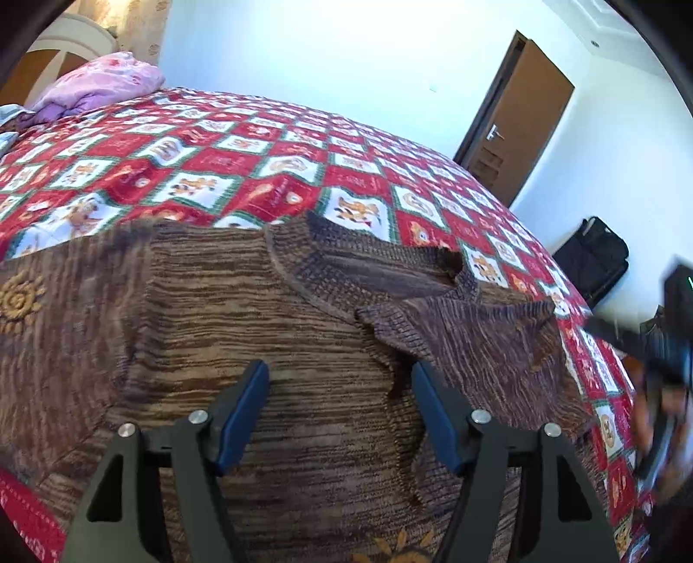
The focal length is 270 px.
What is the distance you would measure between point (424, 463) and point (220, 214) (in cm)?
24.6

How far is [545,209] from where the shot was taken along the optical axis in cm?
181.7

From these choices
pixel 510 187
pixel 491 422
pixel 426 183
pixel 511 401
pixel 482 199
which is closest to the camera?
pixel 491 422

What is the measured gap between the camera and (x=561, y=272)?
524 millimetres

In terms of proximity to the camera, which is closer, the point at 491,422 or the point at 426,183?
the point at 491,422

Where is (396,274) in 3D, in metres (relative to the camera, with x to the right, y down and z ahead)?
(0.044, -0.016, 0.197)

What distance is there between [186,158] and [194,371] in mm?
315

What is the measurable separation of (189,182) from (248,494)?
0.960 feet

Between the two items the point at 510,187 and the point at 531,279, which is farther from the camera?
the point at 510,187

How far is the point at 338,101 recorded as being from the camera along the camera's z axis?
5.341 feet

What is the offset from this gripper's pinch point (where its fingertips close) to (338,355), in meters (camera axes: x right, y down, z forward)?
(0.000, -0.002, 0.011)

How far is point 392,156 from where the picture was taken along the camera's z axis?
59.4 centimetres

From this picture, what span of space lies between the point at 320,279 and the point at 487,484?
0.145 m

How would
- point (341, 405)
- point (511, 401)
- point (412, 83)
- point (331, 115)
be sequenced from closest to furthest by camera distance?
point (341, 405)
point (511, 401)
point (331, 115)
point (412, 83)

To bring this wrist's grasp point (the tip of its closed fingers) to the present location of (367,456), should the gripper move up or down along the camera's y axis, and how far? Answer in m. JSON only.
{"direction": "down", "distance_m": 0.041}

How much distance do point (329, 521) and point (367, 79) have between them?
2.251 meters

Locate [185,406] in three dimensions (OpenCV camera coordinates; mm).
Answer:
(-69, 50, 97)

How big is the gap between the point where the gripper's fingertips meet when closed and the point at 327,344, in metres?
0.017

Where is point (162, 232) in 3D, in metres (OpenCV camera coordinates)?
(-0.127, -0.045, 0.157)

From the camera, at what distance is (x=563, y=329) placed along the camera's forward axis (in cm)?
29.3

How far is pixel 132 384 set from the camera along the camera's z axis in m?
0.091

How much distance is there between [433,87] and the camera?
1523 millimetres

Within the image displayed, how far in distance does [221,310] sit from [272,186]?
170 mm

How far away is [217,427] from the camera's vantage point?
0.066 meters

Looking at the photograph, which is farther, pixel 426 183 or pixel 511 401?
pixel 426 183

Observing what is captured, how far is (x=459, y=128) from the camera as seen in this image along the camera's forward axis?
5.758ft

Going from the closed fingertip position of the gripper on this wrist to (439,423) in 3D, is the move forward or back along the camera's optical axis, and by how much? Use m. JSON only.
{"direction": "back", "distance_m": 0.054}
